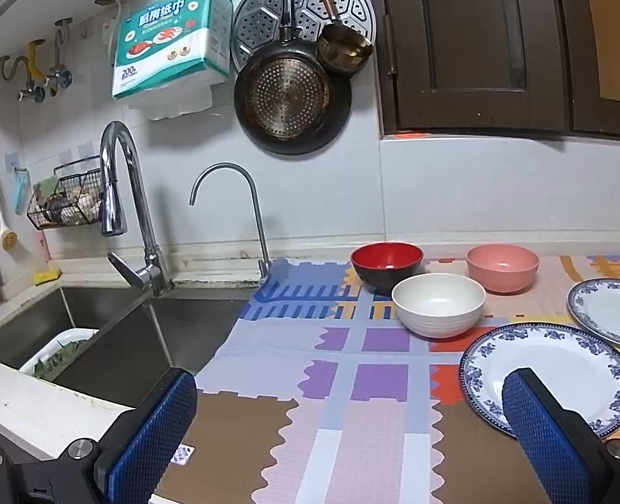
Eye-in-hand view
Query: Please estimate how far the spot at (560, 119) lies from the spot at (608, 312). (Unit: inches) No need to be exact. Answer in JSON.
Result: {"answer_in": 13}
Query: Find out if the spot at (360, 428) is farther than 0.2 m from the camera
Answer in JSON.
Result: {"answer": true}
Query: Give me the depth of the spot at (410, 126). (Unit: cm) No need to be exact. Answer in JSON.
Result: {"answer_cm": 66}
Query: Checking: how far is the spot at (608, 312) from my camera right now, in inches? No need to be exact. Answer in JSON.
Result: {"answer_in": 16}
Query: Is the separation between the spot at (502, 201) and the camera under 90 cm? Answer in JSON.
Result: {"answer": true}
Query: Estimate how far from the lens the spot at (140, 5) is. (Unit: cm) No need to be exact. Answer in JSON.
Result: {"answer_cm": 62}
